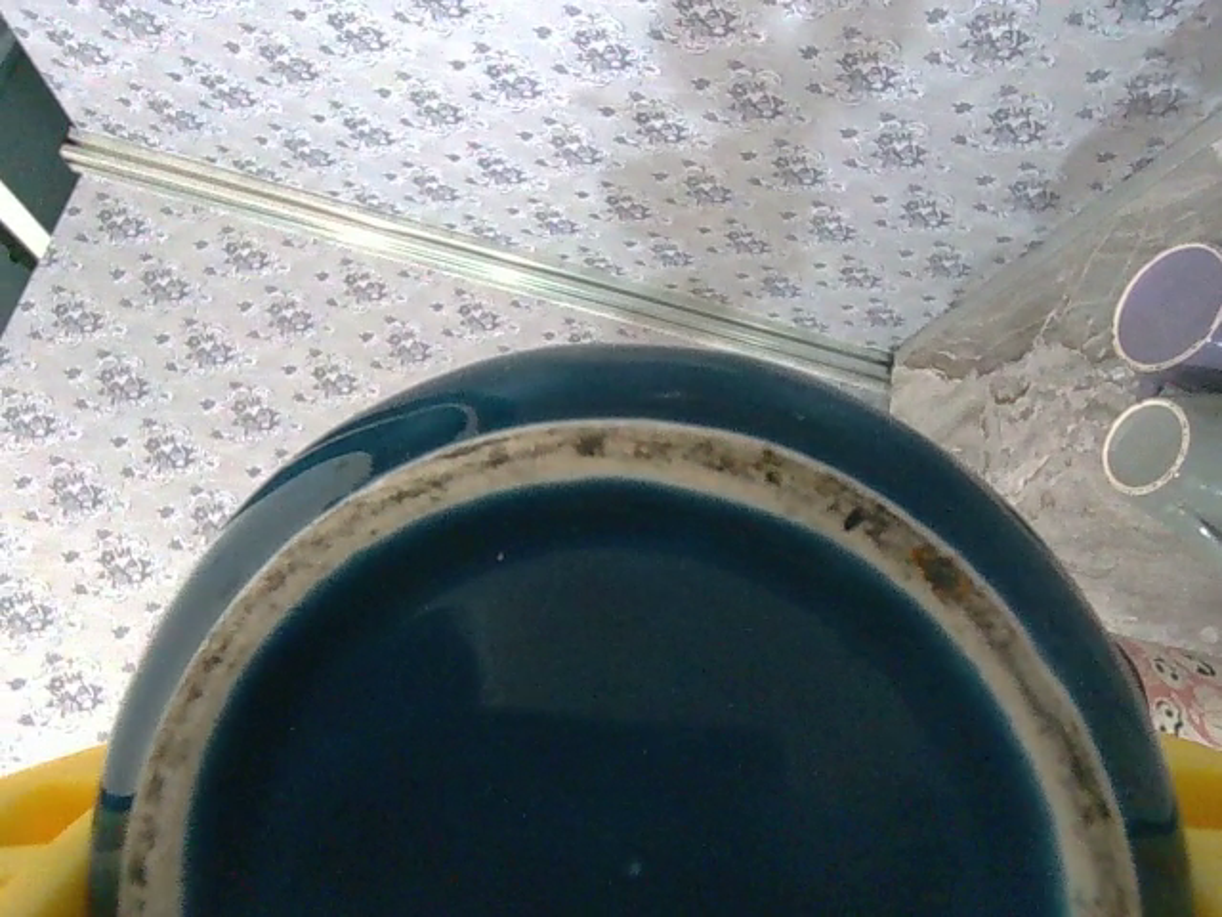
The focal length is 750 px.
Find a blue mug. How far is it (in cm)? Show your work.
Pixel: (596, 629)
Endpoints: (159, 631), (1102, 631)
Apparent size = 1102 - 159 = 943 px
Real size ≈ 8.1 cm
Depth = focal length · real size / apparent size = 750 · 8.1 / 943 = 6.4 cm
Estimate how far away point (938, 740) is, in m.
0.063
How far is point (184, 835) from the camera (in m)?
0.063
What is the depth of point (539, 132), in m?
0.675
